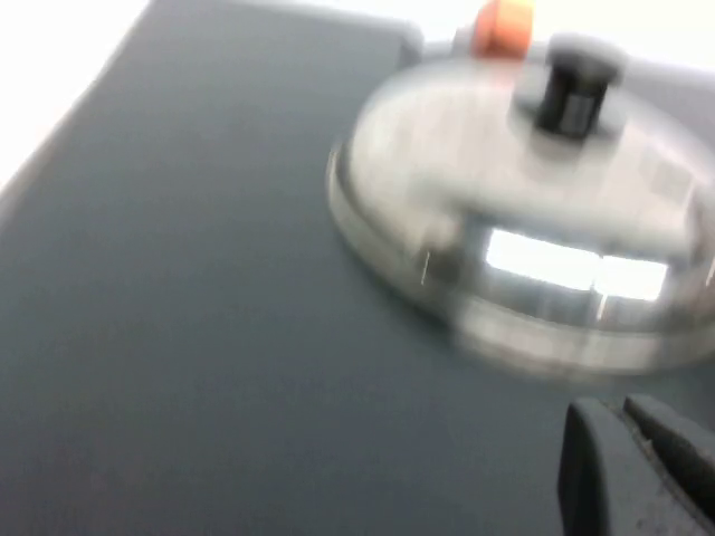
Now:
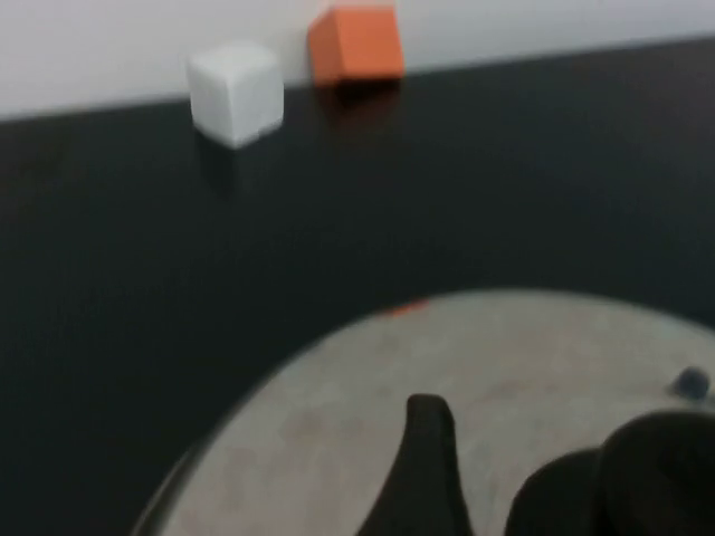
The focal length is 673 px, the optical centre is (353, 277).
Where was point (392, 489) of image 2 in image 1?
on the gripper
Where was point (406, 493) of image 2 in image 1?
on the gripper
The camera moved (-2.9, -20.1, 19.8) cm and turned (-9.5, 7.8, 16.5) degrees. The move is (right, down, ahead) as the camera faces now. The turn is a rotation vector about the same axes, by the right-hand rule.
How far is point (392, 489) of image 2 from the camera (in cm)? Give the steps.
Match in image 1: it moves with the camera, so can't triangulate
Depth by eye ≈ 8.1 cm
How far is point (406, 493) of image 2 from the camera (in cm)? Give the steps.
Match in image 1: it moves with the camera, so can't triangulate
Depth by eye ≈ 8.0 cm
